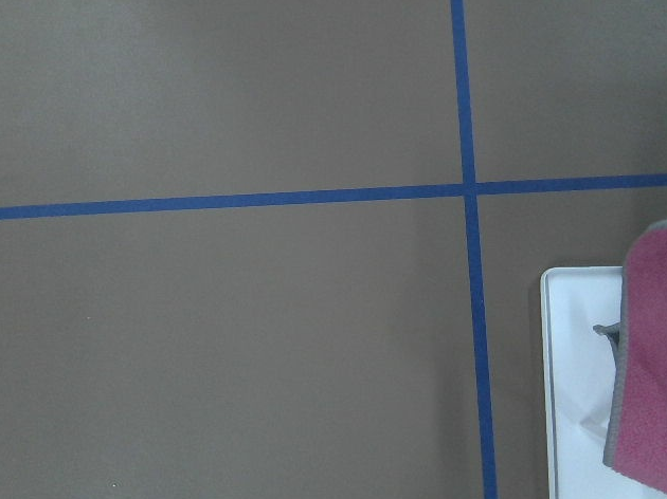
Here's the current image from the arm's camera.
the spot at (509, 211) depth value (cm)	38.5
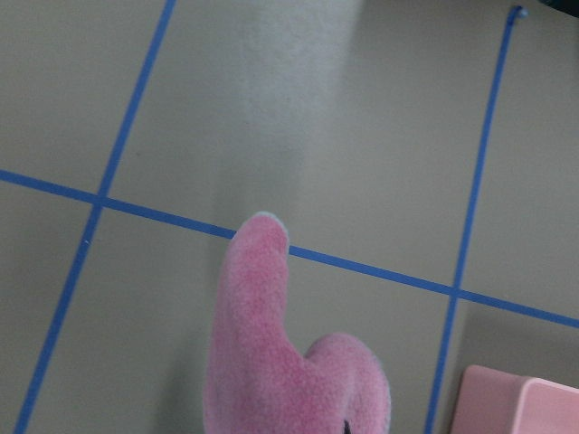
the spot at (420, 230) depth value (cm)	48.3
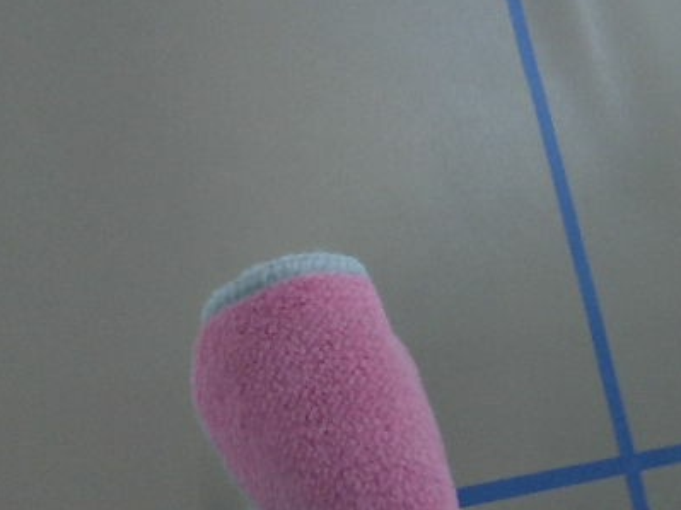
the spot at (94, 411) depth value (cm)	38.1
